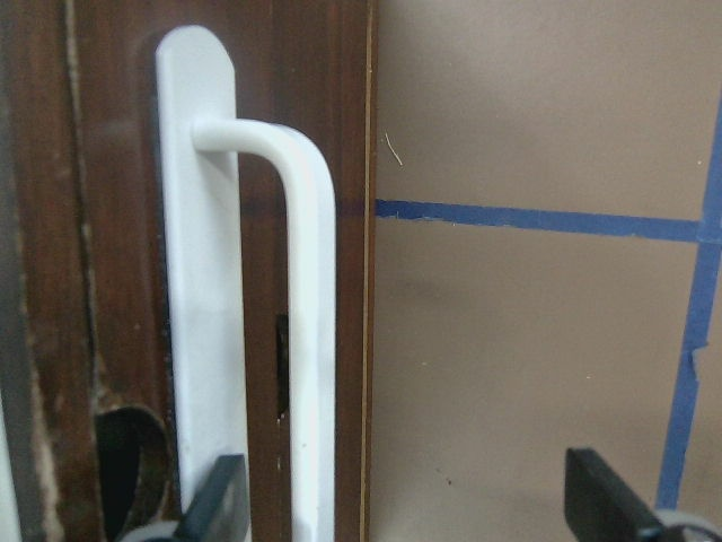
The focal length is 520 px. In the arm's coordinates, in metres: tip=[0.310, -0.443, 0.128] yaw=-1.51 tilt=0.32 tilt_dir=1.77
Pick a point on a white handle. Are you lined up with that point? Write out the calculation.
White handle: pixel (309, 339)
Where the gripper would land: (462, 346)
Offset right in the picture ≈ -0.014 m
Offset up in the picture ≈ 0.047 m
Picture right, in the arm's axes = (cos(yaw), sin(yaw)) = (cos(-1.51), sin(-1.51)) = (0.061, -0.998)
Picture up, in the arm's axes = (-sin(yaw), cos(yaw)) = (0.998, 0.061)
Move = offset right × picture right + offset up × picture up = -0.014 × (0.061, -0.998) + 0.047 × (0.998, 0.061) = (0.046, 0.017) m
Target = tip + move = (0.310, -0.443) + (0.046, 0.017) = (0.356, -0.426) m
Length of the move = √(0.046² + 0.017²) = 0.049 m
Lined up (within 0.02 m)? 0.049 ≥ 0.02, so no
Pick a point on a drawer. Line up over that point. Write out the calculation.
Drawer: pixel (339, 112)
Where the gripper would land: (462, 346)
Offset right in the picture ≈ -0.048 m
Offset up in the picture ≈ 0.118 m
Picture right, in the arm's axes = (cos(yaw), sin(yaw)) = (cos(-1.51), sin(-1.51)) = (0.061, -0.998)
Picture up, in the arm's axes = (-sin(yaw), cos(yaw)) = (0.998, 0.061)
Move = offset right × picture right + offset up × picture up = -0.048 × (0.061, -0.998) + 0.118 × (0.998, 0.061) = (0.115, 0.055) m
Target = tip + move = (0.310, -0.443) + (0.115, 0.055) = (0.425, -0.388) m
Length of the move = √(0.115² + 0.055²) = 0.127 m
Already lined up (within 0.02 m)? 0.127 ≥ 0.02, so no
